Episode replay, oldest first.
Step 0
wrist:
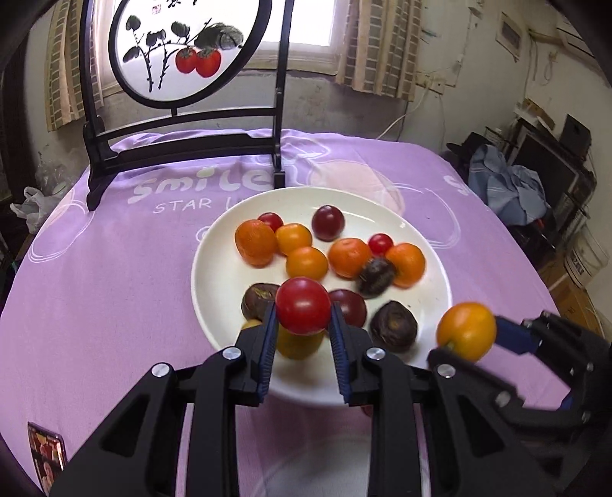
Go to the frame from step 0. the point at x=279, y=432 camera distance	13.8 centimeters
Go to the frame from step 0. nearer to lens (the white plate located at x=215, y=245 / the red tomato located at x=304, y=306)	the red tomato
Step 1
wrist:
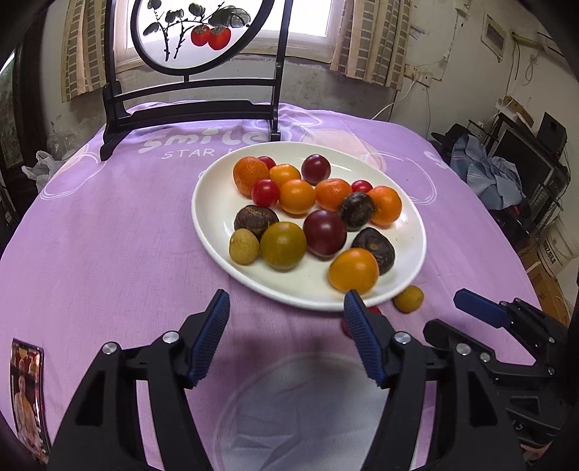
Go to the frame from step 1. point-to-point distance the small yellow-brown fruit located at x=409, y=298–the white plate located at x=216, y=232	18.5 centimeters
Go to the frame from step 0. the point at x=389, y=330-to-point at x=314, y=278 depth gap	3.2 centimeters
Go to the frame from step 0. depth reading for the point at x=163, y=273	21.9 centimeters
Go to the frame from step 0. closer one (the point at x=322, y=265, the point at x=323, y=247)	the point at x=322, y=265
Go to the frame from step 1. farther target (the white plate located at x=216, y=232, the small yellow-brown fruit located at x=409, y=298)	the white plate
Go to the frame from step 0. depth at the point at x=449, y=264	26.9 centimeters
